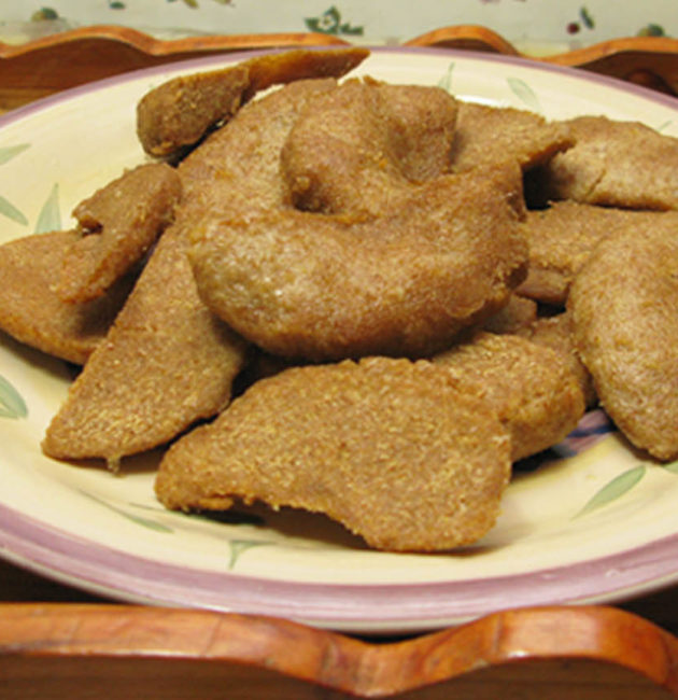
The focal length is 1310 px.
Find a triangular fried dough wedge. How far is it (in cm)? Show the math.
Location: (169, 308)
Endpoints: (104, 457), (298, 82)
Size in pixels = √((298 − 104)² + (457 − 82)²) = 422 px
Real size ≈ 10.5 cm
Distance from the camera = focal length × real size / size in pixels = 1310 × 10.5 / 422 = 32.6 cm
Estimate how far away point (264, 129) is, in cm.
37.2
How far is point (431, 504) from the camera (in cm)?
28.7
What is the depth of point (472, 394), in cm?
30.6
